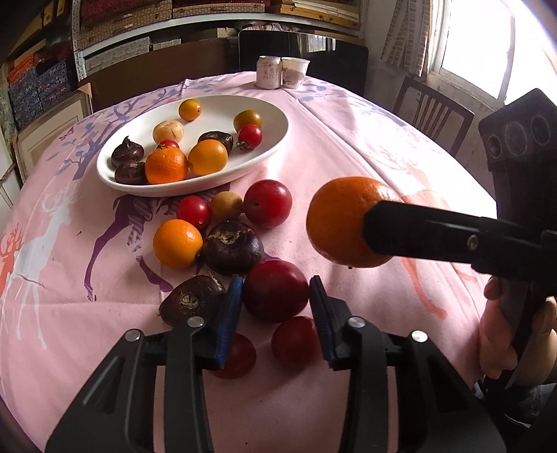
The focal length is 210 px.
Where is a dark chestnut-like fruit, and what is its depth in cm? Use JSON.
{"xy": [233, 247], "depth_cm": 14.5}
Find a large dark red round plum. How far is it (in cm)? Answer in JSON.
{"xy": [275, 293], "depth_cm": 11.2}
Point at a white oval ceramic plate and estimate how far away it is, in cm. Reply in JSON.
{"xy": [219, 110], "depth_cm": 31.2}
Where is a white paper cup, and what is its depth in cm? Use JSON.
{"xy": [295, 68], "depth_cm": 42.9}
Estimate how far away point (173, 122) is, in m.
0.23
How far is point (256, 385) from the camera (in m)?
0.10
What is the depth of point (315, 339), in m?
0.10
